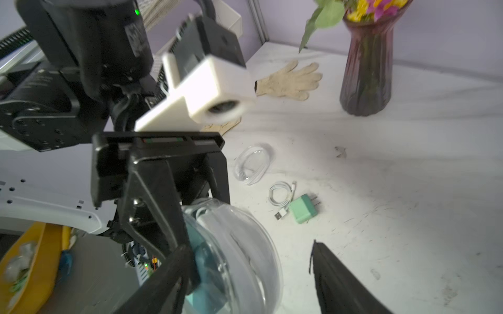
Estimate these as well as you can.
Q1. How far is the mint-green charger in front of your fingers, counting only the direction they point?
A1. 0.209 m

Q2. I need to line up with the mint-green charger. How far sideways?
A2. right by 0.106 m

